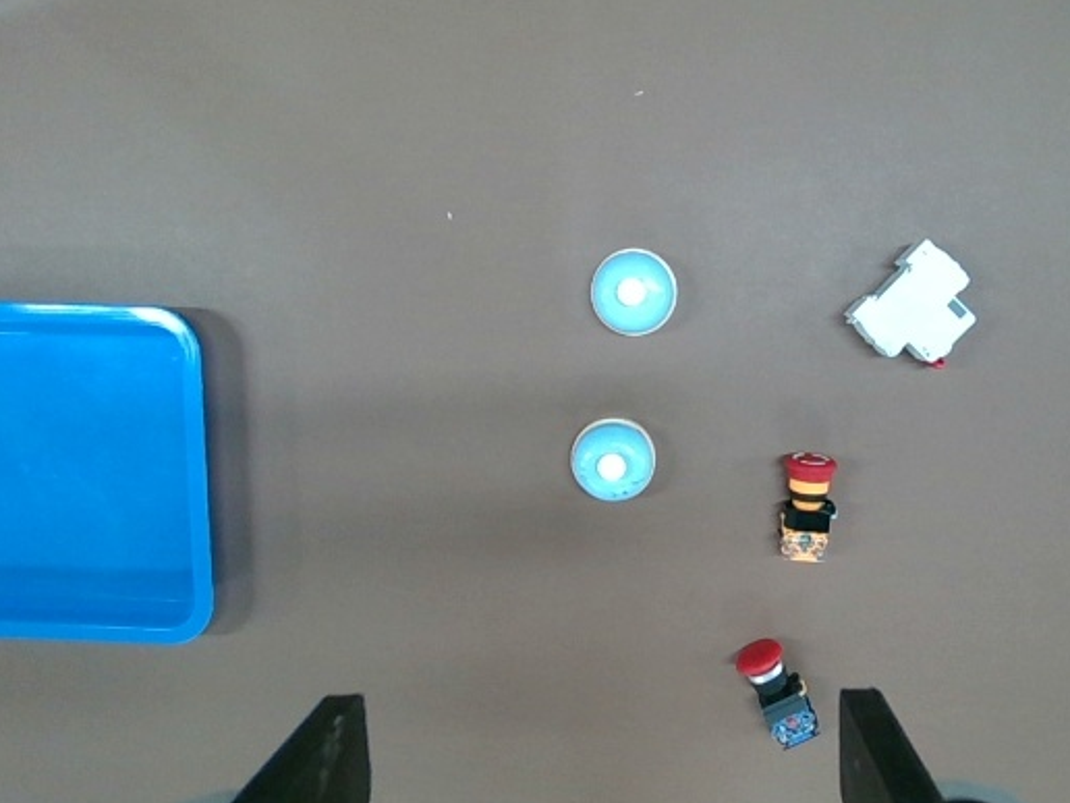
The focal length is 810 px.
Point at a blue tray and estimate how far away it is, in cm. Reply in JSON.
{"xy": [96, 389], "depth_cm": 62.8}
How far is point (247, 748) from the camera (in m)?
0.67
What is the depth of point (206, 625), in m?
0.62
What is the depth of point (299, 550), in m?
0.64
